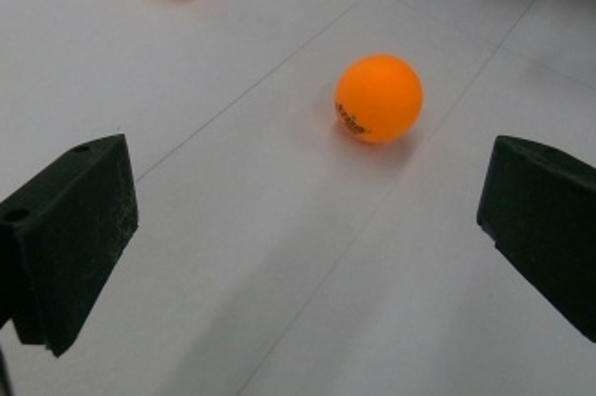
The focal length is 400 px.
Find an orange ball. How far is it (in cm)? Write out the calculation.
Position in the image: (378, 96)
Opposite edges: (347, 129), (410, 67)
Apparent span = √((410 - 347)² + (129 - 67)²) = 88 px
Physical span ≈ 3.8 cm
Distance = focal length · physical span / apparent span = 400 · 3.8 / 88 = 17.3 cm
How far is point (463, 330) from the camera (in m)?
0.147
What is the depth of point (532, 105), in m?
0.220
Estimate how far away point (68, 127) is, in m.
0.189
